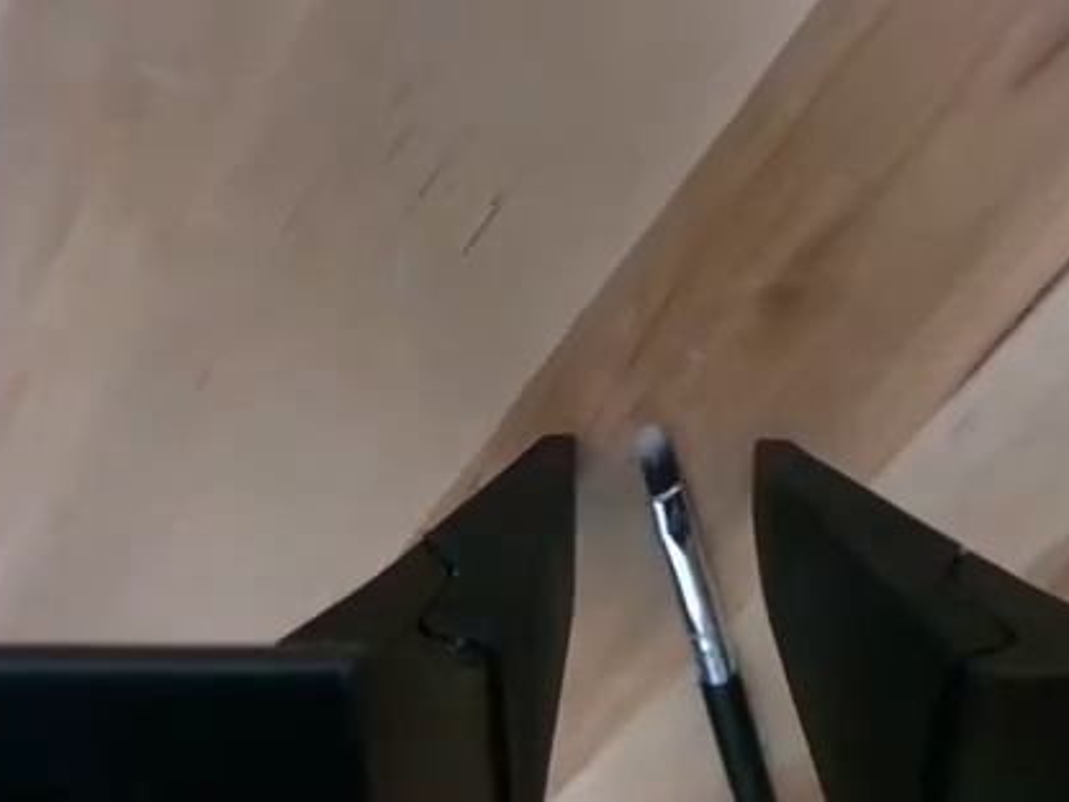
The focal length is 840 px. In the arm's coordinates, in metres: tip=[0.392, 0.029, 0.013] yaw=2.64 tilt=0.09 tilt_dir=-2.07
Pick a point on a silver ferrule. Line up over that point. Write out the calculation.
Silver ferrule: at (671, 510)
Going straight down, the gripper lands at: (662, 475)
Error right in the image ≈ 0.002 m
Error up in the image ≈ -0.005 m
Image right, in the arm's axes = (cos(yaw), sin(yaw)) = (cos(2.64), sin(2.64)) = (-0.877, 0.481)
Image up, in the arm's axes = (-sin(yaw), cos(yaw)) = (-0.481, -0.877)
Move = error right × image right + error up × image up = 0.002 × (-0.877, 0.481) + (-0.005) × (-0.481, -0.877) = (0.001, 0.005) m
New position = tip + move = (0.392, 0.029) + (0.001, 0.005) = (0.393, 0.034) m
Length of the move = √(0.001² + 0.005²) = 0.005 m
Lined up to begin with (within 0.02 m)? 0.005 < 0.02, so yes
